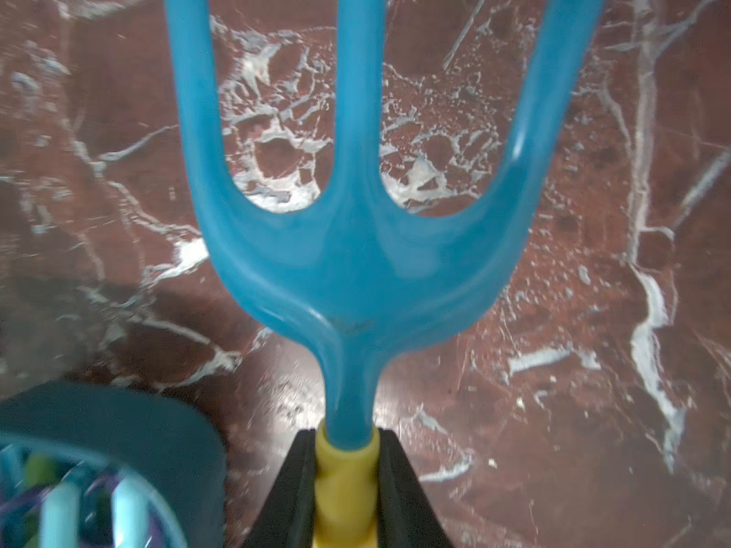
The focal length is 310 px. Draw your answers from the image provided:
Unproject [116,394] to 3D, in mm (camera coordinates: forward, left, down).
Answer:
(178, 153, 69)

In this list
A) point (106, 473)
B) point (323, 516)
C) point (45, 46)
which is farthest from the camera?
point (45, 46)

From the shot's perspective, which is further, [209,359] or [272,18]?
[209,359]

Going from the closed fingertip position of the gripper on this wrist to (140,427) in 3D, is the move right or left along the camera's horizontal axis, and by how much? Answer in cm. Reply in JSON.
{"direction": "left", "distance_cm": 11.2}

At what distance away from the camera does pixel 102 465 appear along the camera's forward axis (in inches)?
5.00

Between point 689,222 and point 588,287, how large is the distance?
56 mm

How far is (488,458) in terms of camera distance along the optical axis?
196mm

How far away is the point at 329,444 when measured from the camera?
7.7cm

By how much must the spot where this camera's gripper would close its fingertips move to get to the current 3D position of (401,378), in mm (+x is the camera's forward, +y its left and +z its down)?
(93, -27, 9)

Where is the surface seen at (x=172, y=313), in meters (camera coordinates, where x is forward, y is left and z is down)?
(0.185, 0.122, 0.023)

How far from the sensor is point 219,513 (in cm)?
18.4

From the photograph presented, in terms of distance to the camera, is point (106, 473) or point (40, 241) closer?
point (106, 473)

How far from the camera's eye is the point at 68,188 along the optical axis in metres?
0.173

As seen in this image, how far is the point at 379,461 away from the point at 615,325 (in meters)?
0.167

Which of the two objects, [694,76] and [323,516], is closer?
[323,516]

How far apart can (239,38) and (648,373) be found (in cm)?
28.3

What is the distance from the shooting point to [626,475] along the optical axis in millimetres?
196

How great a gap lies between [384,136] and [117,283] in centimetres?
18.2

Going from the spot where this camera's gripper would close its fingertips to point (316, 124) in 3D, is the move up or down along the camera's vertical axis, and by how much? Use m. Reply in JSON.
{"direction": "up", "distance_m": 0.125}

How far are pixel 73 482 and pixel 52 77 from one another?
20.3cm

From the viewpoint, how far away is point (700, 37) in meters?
0.157

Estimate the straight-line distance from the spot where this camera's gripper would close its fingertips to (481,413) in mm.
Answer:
125

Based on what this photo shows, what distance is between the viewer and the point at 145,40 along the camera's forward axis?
0.159 metres

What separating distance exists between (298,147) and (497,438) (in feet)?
0.649

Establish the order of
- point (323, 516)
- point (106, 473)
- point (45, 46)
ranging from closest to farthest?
point (323, 516), point (106, 473), point (45, 46)

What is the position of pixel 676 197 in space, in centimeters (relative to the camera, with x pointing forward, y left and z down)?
(16.9, -15.8, -3.7)

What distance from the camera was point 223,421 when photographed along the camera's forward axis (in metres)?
0.196
